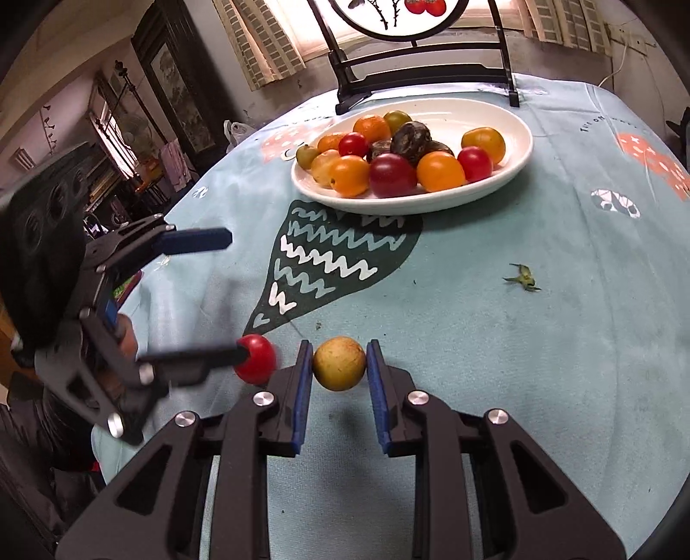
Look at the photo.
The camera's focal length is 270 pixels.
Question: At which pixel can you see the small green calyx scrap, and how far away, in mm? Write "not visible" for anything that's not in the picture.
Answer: (523, 275), 131 millimetres

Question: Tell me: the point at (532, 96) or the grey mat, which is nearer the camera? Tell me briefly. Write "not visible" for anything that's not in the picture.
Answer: not visible

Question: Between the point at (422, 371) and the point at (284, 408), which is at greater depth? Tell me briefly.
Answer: The more distant is the point at (422, 371).

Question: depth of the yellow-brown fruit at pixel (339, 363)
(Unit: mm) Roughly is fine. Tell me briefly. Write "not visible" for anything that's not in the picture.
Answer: That's 110 millimetres.

